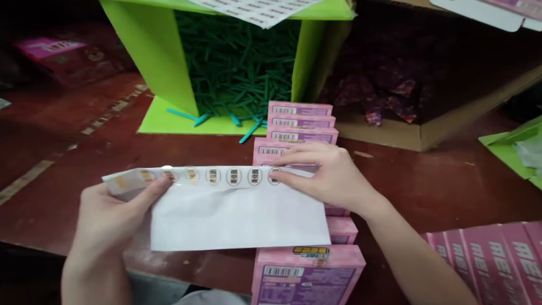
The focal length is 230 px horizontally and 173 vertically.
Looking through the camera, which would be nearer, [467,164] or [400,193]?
[400,193]

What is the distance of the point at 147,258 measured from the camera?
424 millimetres

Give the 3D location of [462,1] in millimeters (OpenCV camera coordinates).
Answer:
(266, -276, 296)

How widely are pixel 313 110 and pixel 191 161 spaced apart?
314 millimetres

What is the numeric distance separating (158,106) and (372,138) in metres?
0.587

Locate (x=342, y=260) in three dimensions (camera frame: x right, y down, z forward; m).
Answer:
(0.089, 0.175, 0.280)

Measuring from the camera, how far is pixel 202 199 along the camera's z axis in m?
0.265

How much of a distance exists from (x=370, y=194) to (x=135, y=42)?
57.0 cm

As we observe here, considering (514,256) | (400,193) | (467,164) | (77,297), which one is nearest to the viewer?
(77,297)

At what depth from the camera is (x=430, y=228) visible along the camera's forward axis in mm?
473

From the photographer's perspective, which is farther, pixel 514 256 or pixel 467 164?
pixel 467 164

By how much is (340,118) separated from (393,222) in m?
0.476

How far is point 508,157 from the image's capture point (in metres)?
0.614

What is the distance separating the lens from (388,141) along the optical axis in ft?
1.992

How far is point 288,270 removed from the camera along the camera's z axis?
28.4 centimetres

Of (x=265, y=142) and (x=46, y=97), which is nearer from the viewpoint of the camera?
(x=265, y=142)

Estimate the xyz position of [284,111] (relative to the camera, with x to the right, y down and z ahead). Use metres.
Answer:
(0.029, -0.110, 0.466)

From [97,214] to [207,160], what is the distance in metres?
0.315

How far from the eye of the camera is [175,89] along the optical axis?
0.563 meters

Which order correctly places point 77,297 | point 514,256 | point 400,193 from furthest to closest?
point 400,193 → point 514,256 → point 77,297

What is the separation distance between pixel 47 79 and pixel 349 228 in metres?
0.876

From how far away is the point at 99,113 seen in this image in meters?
0.638

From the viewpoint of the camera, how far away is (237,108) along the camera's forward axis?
2.149 ft
